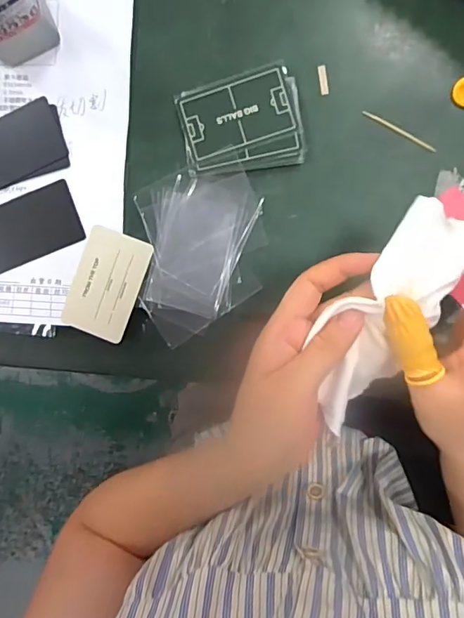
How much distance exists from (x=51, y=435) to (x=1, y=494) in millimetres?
197

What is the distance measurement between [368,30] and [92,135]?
0.756ft

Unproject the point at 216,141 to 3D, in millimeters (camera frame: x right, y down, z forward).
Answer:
(-12, -130, 358)

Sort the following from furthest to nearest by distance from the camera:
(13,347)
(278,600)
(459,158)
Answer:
1. (13,347)
2. (459,158)
3. (278,600)

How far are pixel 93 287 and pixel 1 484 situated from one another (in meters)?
1.08

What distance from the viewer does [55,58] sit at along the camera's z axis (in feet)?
1.25

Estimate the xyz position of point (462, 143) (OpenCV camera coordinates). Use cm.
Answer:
(17.4, -12.5, 35.1)

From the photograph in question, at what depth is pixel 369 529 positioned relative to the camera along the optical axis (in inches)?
12.04

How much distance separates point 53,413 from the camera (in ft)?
3.96

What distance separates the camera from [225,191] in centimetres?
36.0

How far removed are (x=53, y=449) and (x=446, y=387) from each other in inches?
46.01

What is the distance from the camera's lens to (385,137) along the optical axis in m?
0.36

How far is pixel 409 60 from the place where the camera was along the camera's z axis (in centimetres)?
35.2

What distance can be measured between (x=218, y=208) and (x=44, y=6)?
222 mm

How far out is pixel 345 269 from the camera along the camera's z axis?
26.5 centimetres

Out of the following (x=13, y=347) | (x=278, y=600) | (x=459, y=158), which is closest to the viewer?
(x=278, y=600)

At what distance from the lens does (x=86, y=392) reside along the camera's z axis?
1.18 m

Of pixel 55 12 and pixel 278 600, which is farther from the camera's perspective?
pixel 55 12

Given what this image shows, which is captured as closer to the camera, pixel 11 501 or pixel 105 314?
pixel 105 314

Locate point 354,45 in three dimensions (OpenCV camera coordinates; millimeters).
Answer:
(94, -202, 356)

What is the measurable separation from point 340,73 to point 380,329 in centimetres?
21.4

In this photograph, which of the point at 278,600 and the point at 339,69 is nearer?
the point at 278,600

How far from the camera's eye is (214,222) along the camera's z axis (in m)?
0.36
